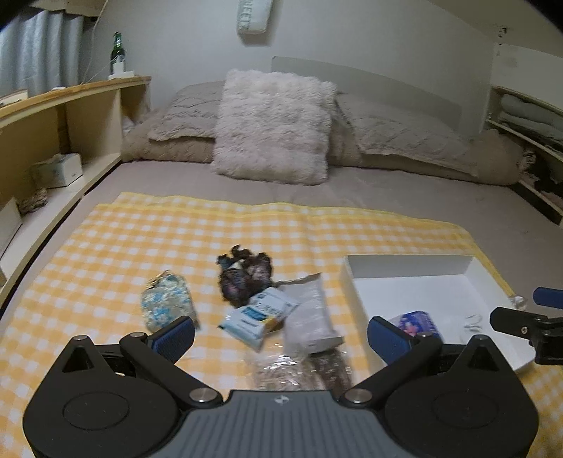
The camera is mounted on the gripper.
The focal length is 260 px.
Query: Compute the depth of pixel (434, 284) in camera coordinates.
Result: Approximately 17.6 inches
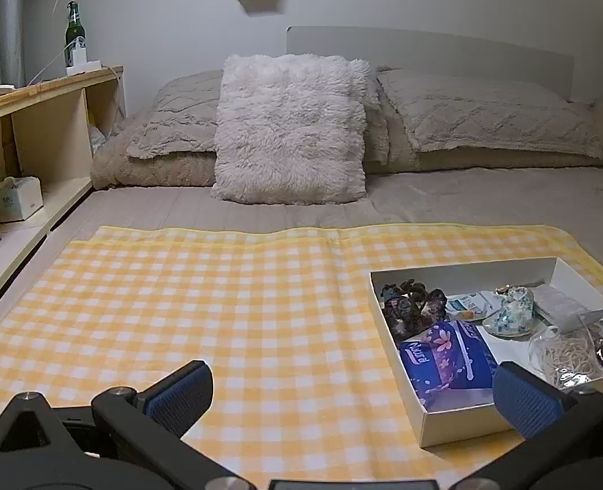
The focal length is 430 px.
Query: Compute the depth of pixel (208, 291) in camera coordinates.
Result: Approximately 25.1 inches
